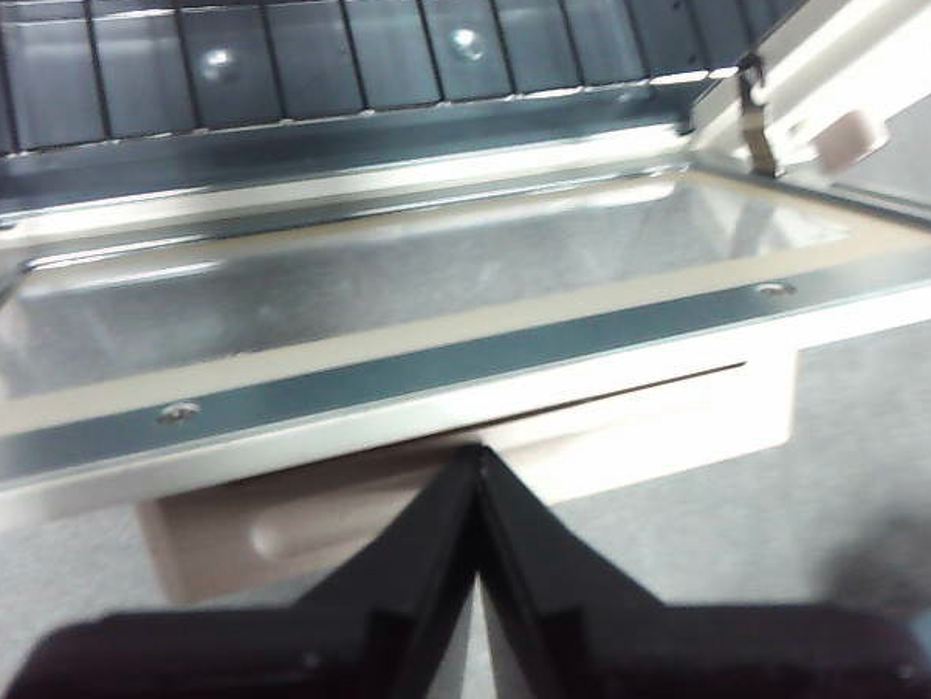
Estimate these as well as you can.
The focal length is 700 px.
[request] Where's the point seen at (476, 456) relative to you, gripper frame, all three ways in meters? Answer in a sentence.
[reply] The displacement from the fingertips to the point seen at (476, 456) in the end-effector frame is 0.001 m to the left, 0.006 m up and 0.004 m forward.
